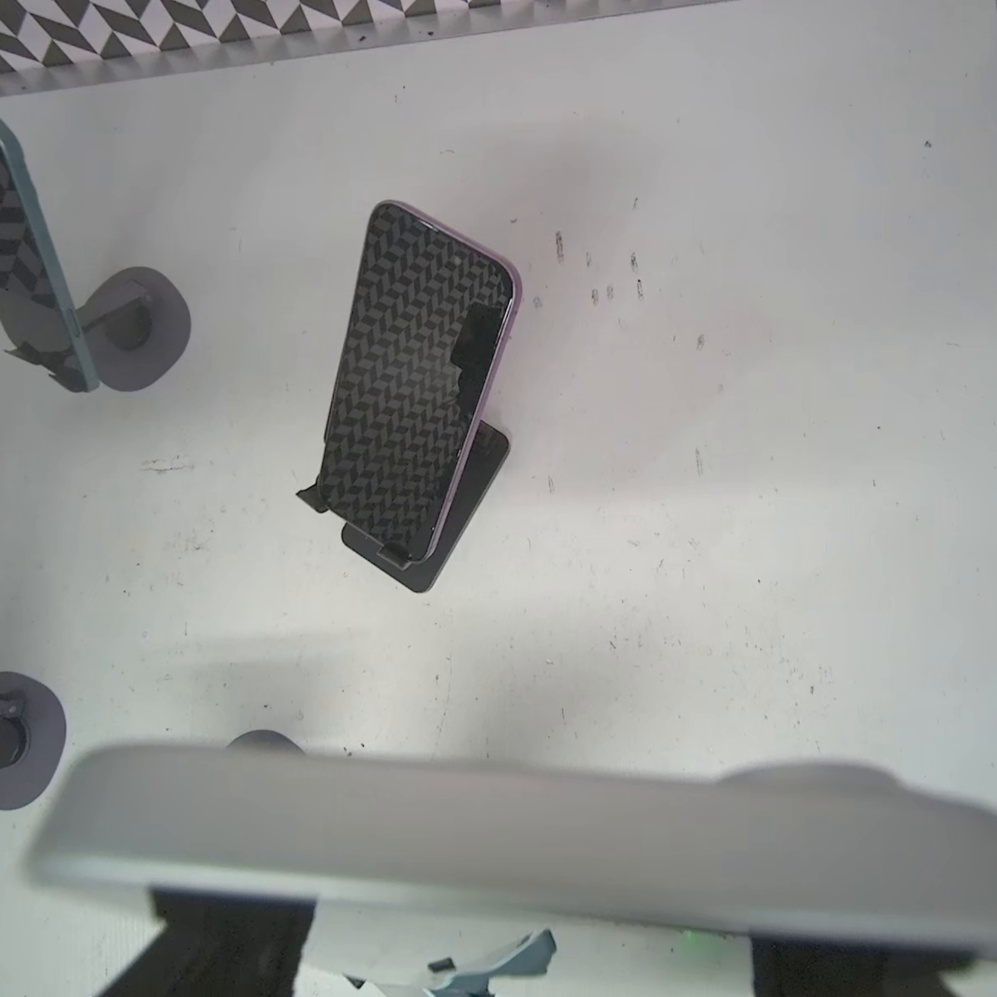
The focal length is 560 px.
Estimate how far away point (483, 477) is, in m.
0.380
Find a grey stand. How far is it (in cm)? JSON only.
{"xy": [132, 316], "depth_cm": 41.2}
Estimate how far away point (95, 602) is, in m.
0.395
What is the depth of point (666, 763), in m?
0.356
